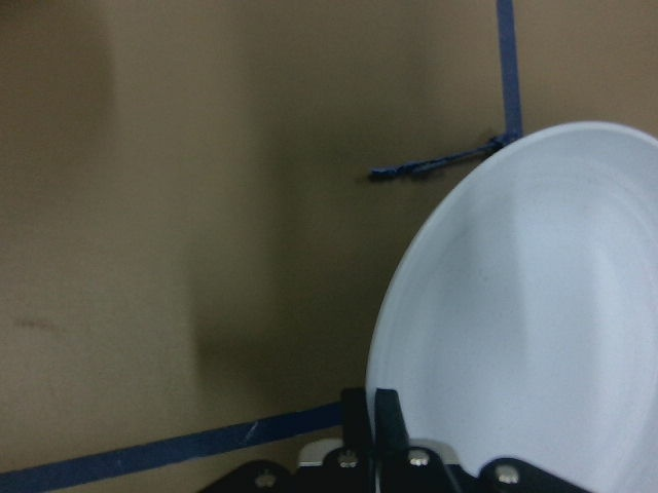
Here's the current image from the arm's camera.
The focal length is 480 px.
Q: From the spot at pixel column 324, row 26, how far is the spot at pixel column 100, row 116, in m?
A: Roughly 0.096 m.
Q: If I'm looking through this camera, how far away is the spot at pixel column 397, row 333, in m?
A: Roughly 0.180 m.
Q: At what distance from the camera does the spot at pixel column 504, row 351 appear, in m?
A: Roughly 0.200 m.
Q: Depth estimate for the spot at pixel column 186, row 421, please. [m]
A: Roughly 0.190 m.
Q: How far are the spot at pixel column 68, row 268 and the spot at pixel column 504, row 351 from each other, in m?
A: Roughly 0.173 m.
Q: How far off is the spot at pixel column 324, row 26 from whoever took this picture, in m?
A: Roughly 0.201 m.
